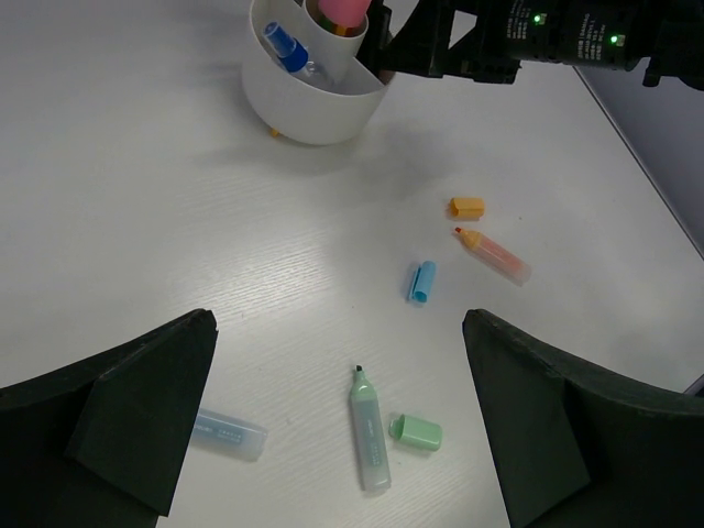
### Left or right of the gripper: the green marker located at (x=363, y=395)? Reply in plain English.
Horizontally, the green marker located at (x=363, y=395) is offset from the gripper to the right.

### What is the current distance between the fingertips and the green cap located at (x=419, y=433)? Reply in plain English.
Straight-line range from the fingertips to the green cap located at (x=419, y=433): 10.3 in.

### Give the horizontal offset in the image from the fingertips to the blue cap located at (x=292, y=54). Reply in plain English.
The horizontal offset in the image from the tool tip to the blue cap located at (x=292, y=54) is 1.8 in to the left.

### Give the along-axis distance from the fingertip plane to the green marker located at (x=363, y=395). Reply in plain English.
Depth-wise, along the approach, the green marker located at (x=363, y=395) lies in front of the fingers by 2.7 in.

